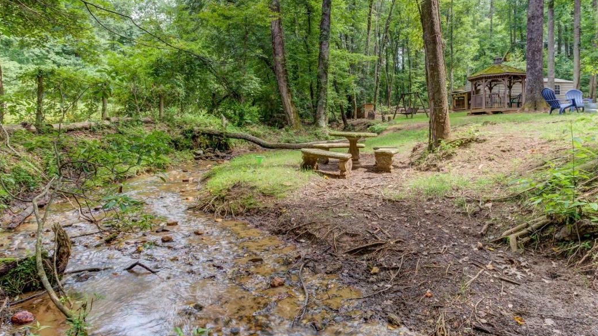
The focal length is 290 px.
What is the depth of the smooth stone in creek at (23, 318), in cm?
223.0
